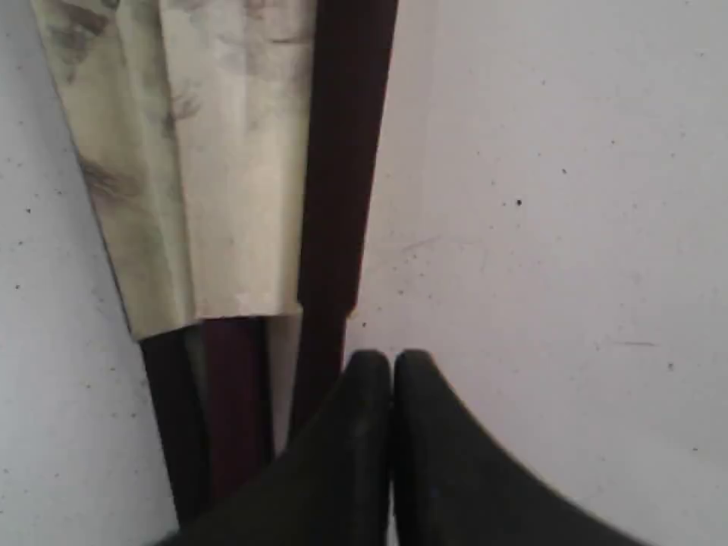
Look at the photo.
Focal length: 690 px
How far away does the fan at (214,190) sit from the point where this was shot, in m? approx. 0.145 meters
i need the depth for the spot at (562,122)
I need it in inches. approx. 6.0 inches
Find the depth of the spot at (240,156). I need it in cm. approx. 14.7 centimeters
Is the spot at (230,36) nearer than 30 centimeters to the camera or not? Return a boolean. true
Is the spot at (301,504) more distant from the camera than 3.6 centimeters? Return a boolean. true
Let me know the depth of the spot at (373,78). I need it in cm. approx. 15.3 centimeters
